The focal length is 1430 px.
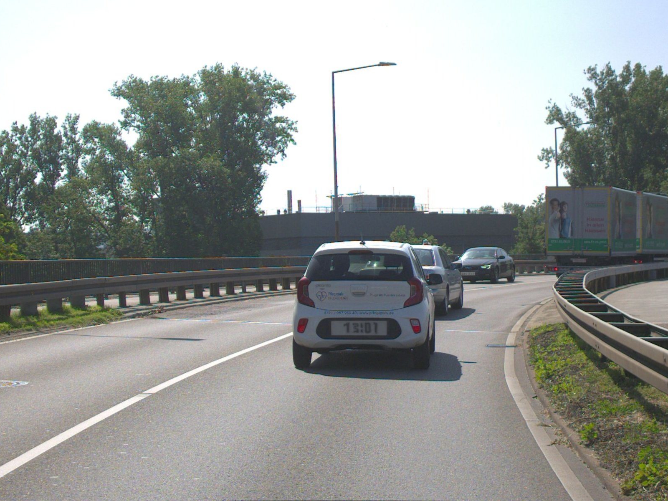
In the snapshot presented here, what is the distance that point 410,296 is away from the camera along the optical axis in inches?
625

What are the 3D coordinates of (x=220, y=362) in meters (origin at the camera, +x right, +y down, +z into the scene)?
(-1.34, 1.31, 16.88)

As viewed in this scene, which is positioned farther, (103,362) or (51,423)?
(103,362)

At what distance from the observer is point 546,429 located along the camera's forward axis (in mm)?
11290

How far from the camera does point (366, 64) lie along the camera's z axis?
5747 centimetres

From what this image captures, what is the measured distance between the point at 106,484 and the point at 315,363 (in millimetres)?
7669

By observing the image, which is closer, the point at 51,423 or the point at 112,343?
the point at 51,423

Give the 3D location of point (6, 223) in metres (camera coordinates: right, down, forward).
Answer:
(-7.07, -0.58, 30.84)

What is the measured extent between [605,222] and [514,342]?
112 feet

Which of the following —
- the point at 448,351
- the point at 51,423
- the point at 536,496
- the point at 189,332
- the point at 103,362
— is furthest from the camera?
the point at 189,332

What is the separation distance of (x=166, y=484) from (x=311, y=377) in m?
7.03

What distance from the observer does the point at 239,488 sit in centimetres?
855

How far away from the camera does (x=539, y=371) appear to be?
15868mm

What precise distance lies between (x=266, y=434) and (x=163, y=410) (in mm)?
1697

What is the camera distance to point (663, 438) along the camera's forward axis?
936 cm

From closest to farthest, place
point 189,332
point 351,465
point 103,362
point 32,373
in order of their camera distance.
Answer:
1. point 351,465
2. point 32,373
3. point 103,362
4. point 189,332

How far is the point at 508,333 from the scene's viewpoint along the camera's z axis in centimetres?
2262

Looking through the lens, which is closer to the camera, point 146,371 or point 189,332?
point 146,371

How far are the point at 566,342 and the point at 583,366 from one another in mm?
3093

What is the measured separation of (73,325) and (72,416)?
1179cm

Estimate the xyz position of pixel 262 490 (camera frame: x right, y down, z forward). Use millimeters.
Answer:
(-419, 1396, 8384)

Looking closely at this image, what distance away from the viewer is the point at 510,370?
16.3 m

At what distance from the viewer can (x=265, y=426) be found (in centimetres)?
1130
